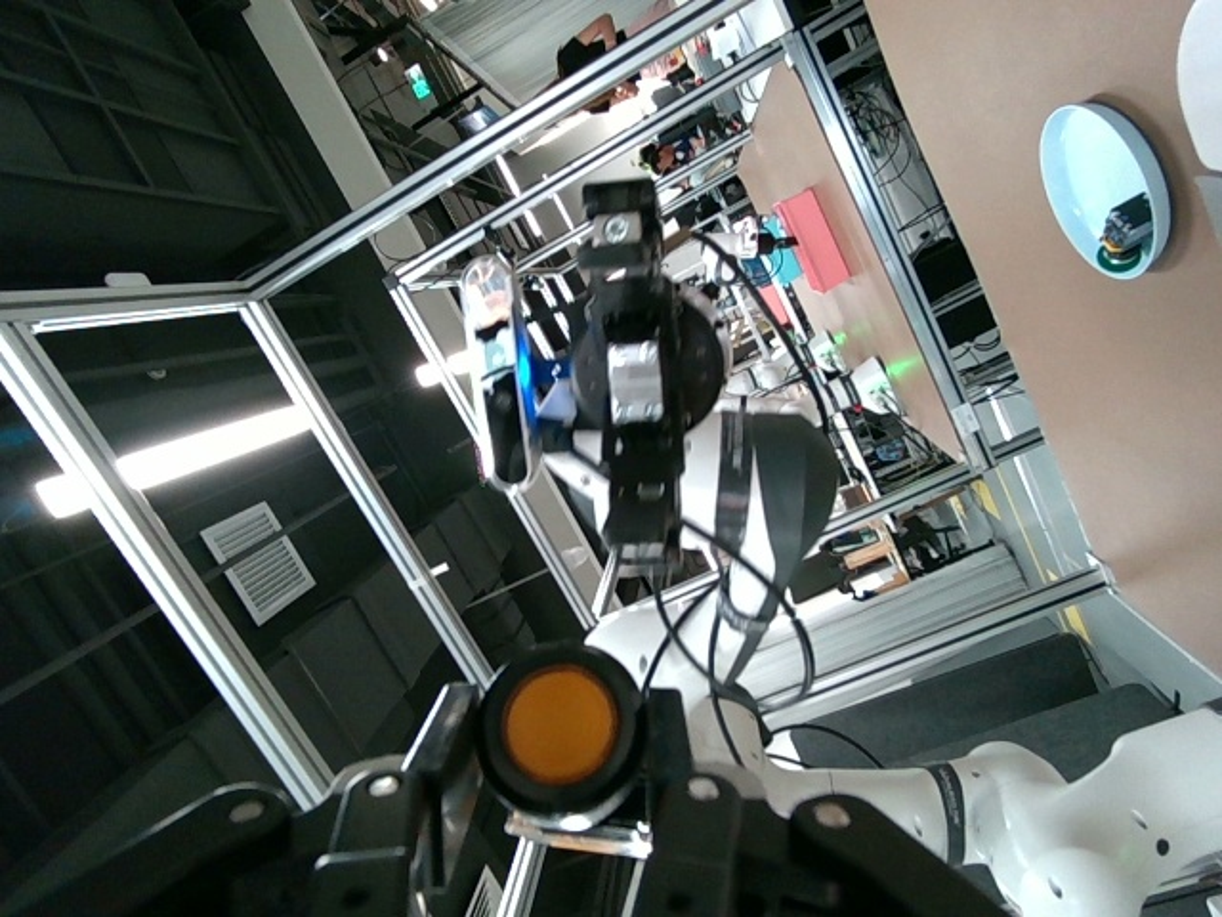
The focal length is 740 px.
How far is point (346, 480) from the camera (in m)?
1.391
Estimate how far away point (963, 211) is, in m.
1.135
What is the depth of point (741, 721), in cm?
56.1
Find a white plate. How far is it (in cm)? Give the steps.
Location: (1096, 161)
Opposite edges: (1068, 105), (1143, 270)
Size in pixels = √((1143 - 1068)² + (270 - 105)²) = 181 px
Real size ≈ 17.5 cm
Distance = focal length · real size / size in pixels = 740 · 17.5 / 181 = 71.5 cm
